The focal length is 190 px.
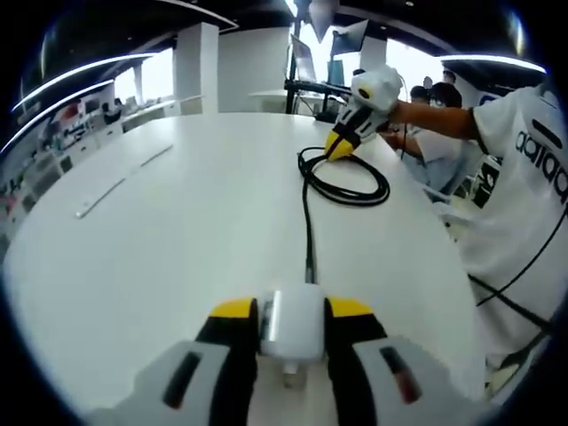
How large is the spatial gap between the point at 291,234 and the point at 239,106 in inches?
208.41

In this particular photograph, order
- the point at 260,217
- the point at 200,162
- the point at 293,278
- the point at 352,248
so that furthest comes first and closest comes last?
the point at 200,162 → the point at 260,217 → the point at 352,248 → the point at 293,278

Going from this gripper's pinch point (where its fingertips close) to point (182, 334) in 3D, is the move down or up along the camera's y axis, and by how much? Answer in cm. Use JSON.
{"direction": "down", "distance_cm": 4.1}

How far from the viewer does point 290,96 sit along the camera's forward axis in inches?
32.97

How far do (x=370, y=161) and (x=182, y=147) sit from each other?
43.7cm

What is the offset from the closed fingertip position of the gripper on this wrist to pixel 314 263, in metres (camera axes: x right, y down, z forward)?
(0.027, -0.004, 0.039)

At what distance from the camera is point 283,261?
0.164 meters

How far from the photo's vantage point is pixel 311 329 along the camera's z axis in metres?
0.078

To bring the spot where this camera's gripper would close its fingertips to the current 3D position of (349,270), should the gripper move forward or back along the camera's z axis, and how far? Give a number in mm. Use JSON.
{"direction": "forward", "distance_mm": 34}

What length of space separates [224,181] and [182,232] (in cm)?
10.8

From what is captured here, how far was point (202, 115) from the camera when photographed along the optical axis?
710 mm

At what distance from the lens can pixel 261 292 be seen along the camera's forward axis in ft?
0.454

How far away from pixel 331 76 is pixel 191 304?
1.752 m

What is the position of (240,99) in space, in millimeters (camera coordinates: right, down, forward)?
(-1290, -3026, 4296)

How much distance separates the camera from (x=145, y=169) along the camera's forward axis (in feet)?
0.983

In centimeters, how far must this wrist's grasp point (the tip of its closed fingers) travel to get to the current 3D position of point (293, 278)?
2.7

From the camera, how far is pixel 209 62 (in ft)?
9.708

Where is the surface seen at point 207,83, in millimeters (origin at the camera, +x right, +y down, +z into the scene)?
(-1829, -2905, 3227)

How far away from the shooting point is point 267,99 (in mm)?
1891

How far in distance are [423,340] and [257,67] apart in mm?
5301

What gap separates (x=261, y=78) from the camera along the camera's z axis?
3.863 meters

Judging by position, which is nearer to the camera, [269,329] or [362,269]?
[269,329]

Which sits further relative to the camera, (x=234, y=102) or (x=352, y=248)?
(x=234, y=102)

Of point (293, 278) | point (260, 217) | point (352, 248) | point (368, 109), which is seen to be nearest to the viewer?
point (293, 278)

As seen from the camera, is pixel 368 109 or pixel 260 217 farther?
pixel 368 109

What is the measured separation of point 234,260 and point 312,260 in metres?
0.071

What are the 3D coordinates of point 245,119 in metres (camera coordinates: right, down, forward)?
(-0.154, -0.335, 0.608)
